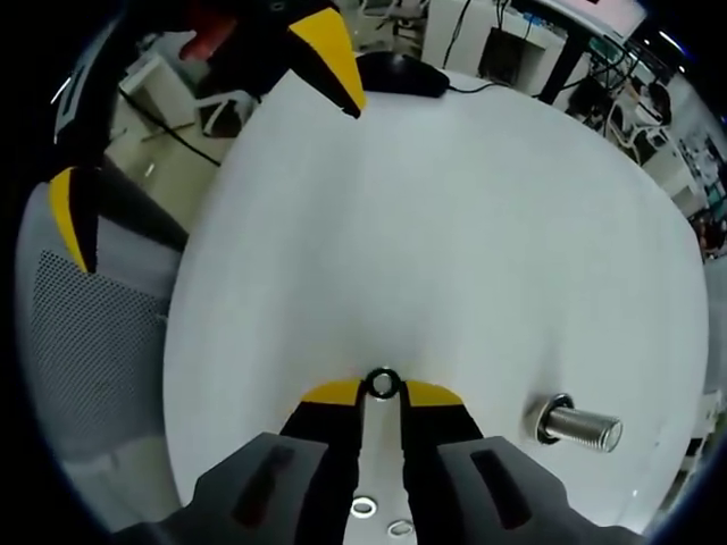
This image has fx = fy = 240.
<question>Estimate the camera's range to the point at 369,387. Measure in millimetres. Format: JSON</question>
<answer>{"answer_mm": 118}</answer>
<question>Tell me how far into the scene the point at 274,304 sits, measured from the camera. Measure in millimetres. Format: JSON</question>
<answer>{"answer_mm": 133}</answer>
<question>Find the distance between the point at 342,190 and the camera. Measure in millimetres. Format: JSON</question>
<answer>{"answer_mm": 153}</answer>
